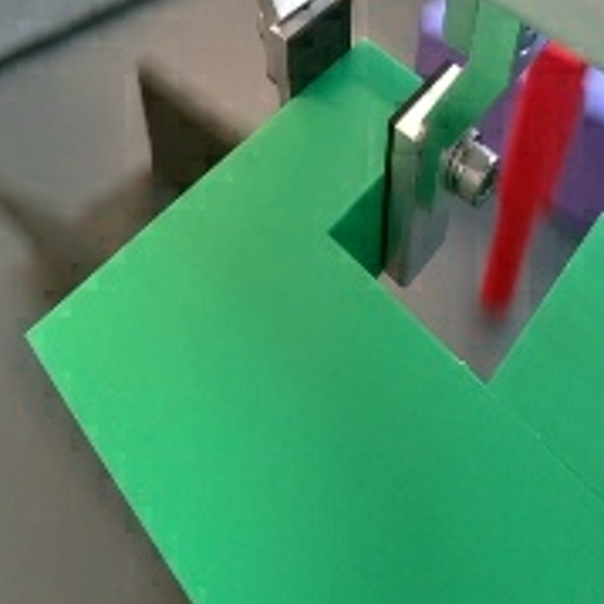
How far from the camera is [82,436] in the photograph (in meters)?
0.207

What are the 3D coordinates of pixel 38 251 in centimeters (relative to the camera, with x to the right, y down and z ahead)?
(-10.4, -1.5, 21.4)

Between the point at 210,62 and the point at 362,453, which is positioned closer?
the point at 362,453

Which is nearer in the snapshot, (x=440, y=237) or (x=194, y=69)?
(x=440, y=237)

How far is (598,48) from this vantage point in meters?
0.062

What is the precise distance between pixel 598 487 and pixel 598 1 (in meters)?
0.064

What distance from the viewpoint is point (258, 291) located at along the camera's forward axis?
11.7 cm

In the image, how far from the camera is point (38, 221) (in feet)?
0.753

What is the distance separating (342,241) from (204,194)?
3.5cm

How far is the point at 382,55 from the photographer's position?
15.2 centimetres

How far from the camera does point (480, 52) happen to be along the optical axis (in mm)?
108

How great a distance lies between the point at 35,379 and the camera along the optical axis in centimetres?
22.4

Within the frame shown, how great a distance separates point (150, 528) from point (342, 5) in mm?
113

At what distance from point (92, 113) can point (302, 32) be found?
0.769 ft

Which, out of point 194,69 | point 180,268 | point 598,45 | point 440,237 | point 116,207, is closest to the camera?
point 598,45

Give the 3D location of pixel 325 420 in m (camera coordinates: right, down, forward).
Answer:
(0.005, 0.017, 0.102)

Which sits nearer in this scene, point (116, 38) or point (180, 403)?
point (180, 403)

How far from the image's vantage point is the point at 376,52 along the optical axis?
0.153 meters

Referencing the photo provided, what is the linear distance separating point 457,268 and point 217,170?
0.160 meters

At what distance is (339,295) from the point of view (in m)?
0.115

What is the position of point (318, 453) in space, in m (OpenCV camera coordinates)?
(0.003, 0.022, 0.099)

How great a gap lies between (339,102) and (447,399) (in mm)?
71

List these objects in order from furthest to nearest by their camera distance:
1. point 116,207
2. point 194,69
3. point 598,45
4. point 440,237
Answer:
point 194,69, point 116,207, point 440,237, point 598,45
